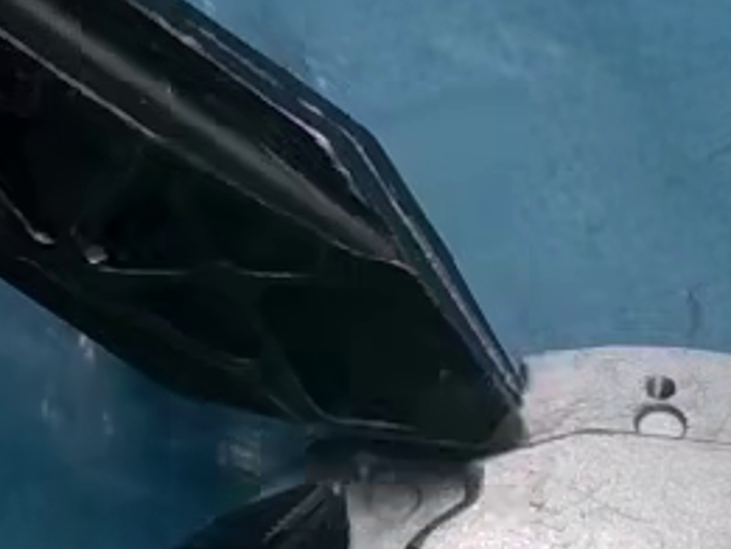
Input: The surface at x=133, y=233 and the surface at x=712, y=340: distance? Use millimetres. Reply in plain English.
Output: They're about 96 millimetres apart.
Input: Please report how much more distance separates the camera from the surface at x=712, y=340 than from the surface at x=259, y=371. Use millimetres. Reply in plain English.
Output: Just about 58 millimetres.
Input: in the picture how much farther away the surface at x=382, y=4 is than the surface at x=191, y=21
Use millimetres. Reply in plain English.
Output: 117 millimetres.
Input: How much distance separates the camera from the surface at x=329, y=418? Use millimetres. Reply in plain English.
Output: I'd estimate 103 millimetres.
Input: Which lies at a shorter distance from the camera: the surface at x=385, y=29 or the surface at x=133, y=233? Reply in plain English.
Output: The surface at x=133, y=233 is closer to the camera.
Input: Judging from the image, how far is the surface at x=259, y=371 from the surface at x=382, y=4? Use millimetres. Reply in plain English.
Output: About 130 millimetres apart.
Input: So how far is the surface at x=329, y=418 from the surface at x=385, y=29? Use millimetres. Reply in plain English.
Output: About 124 millimetres.
